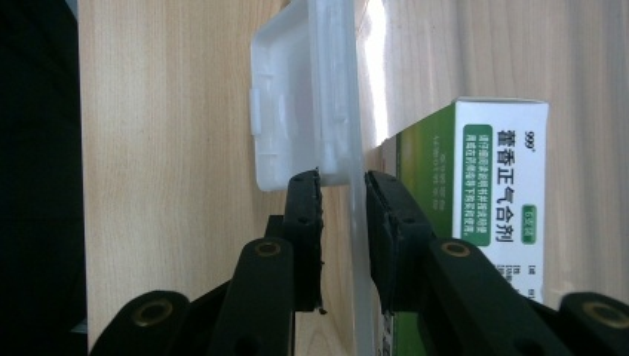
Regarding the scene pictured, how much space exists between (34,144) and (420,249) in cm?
28.5

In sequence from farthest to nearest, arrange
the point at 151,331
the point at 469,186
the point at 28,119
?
the point at 28,119
the point at 469,186
the point at 151,331

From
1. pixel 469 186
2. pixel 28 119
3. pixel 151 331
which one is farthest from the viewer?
pixel 28 119

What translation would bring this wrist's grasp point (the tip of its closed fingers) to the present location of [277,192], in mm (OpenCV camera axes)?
(-30, 2, 77)

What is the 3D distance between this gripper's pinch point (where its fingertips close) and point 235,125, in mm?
102

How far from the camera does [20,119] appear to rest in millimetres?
234

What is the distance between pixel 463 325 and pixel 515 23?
21.0 cm

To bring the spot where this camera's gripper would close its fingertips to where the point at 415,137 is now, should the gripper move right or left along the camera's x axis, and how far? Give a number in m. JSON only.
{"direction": "right", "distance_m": 0.025}

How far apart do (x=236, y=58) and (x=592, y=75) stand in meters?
0.216

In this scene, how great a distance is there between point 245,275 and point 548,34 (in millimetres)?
231

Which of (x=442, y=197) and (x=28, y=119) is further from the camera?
(x=28, y=119)

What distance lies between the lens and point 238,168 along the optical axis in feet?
0.620

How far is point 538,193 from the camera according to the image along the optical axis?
0.316ft

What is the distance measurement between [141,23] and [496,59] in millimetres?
214

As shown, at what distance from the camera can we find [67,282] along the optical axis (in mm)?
256

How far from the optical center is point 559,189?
0.630 feet

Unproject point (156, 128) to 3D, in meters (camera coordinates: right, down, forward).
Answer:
(-0.092, -0.029, 0.189)

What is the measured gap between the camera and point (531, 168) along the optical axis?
96mm

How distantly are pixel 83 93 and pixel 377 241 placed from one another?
0.641ft

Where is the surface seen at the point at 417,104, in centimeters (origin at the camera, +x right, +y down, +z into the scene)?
(6.2, -4.4, 19.2)

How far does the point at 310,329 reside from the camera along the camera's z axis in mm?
186

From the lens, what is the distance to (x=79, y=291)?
0.263 m

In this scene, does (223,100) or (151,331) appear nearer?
(151,331)

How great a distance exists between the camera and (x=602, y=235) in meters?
0.192

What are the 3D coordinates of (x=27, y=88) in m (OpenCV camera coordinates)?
(-0.213, -0.067, 0.239)

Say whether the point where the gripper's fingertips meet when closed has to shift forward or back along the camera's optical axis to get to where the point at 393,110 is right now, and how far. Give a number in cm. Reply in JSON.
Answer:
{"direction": "forward", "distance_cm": 8.0}
